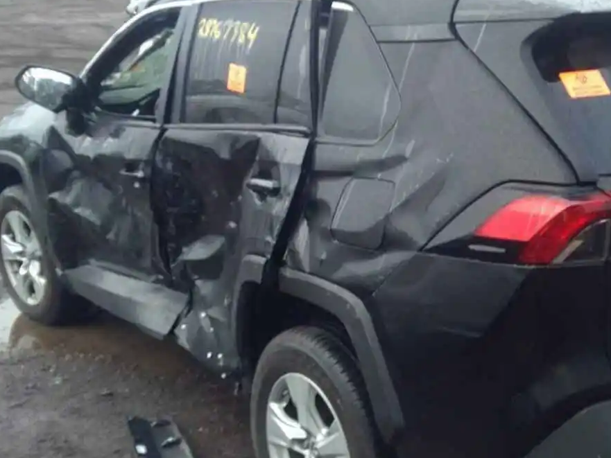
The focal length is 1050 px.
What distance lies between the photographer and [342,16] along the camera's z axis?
3427mm

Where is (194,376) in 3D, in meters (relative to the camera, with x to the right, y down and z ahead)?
(-0.52, 0.70, 5.10)

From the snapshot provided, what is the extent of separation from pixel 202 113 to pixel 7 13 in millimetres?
31935

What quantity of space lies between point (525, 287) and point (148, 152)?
2230mm

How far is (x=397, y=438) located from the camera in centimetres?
295

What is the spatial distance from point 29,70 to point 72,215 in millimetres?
808

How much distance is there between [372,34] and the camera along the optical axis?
3253 mm

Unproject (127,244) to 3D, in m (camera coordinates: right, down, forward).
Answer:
(-0.76, 0.07, 4.72)

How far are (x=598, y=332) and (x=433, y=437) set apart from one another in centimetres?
56

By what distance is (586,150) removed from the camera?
262 centimetres

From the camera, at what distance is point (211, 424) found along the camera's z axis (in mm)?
4587

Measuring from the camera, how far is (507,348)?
263 cm

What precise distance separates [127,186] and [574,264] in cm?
253

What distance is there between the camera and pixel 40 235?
5.49 m

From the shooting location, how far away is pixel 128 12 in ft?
104

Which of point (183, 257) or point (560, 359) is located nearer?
point (560, 359)

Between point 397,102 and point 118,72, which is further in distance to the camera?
point 118,72

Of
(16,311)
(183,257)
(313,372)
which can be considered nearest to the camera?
(313,372)

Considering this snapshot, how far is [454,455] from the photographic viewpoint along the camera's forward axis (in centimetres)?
282

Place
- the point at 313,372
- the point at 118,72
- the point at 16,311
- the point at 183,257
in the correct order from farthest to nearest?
the point at 16,311
the point at 118,72
the point at 183,257
the point at 313,372

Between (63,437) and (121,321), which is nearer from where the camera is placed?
(63,437)

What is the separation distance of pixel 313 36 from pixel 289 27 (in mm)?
188

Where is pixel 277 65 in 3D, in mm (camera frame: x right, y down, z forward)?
(-95, -570, 3712)
